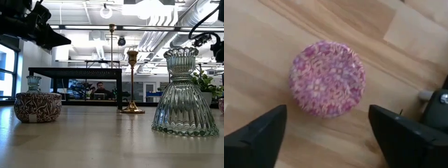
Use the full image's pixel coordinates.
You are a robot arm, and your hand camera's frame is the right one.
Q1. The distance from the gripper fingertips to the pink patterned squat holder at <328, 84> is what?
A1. 2.0 centimetres

